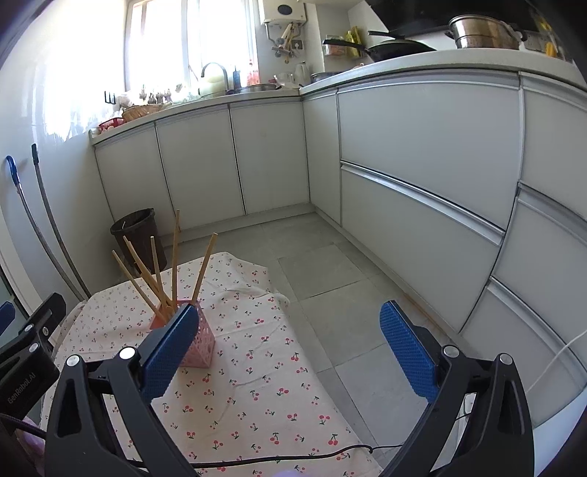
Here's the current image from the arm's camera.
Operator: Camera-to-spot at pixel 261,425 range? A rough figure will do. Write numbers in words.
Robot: twenty-three centimetres
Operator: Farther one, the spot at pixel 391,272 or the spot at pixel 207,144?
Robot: the spot at pixel 207,144
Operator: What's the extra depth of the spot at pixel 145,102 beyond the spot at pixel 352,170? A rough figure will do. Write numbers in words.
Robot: thirty-five centimetres
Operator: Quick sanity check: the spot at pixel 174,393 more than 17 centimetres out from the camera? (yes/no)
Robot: yes
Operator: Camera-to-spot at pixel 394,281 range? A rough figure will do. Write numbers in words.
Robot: eighty-one centimetres
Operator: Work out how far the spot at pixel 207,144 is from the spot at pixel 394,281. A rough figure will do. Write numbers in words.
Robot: one hundred ten centimetres
